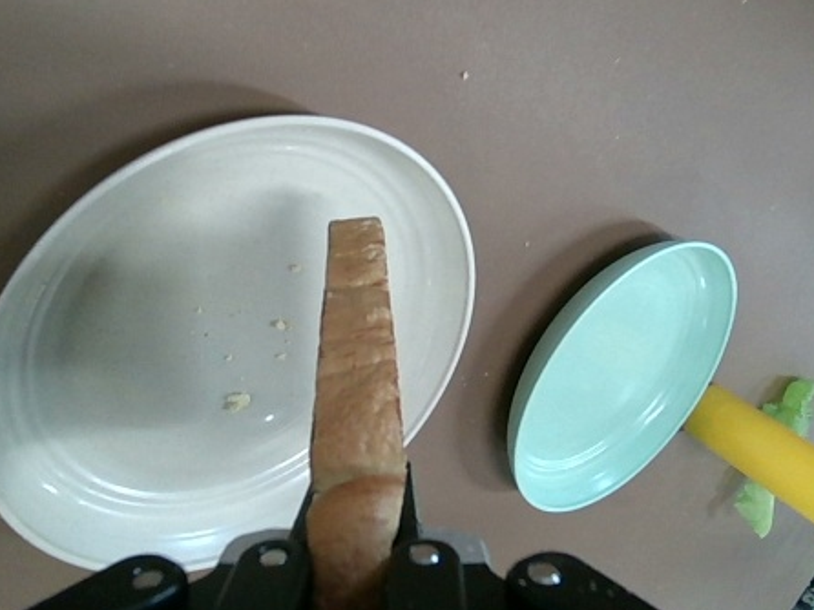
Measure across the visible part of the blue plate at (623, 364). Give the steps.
Actual size ≈ 19.6 cm
Edges: (529, 499), (707, 243)
Apparent size = √((707 - 529)² + (499 - 243)²) = 312 px
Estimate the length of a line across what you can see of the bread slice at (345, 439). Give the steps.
Actual size ≈ 1.7 cm
Edges: (313, 438), (402, 443)
Apparent size = √((402 - 313)² + (443 - 438)²) = 89 px
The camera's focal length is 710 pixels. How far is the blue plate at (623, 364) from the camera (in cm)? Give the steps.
Depth = focal length · actual size / apparent size = 710 · 19.6 / 312 = 44.6 cm
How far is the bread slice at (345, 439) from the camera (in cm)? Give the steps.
Depth = focal length · actual size / apparent size = 710 · 1.7 / 89 = 13.6 cm
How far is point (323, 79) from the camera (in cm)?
26.5
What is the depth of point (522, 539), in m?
0.514
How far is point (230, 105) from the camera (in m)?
0.248
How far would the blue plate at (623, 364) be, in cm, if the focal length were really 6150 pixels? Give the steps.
Depth = focal length · actual size / apparent size = 6150 · 19.6 / 312 = 386.3 cm
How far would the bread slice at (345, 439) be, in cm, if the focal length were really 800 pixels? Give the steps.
Depth = focal length · actual size / apparent size = 800 · 1.7 / 89 = 15.3 cm
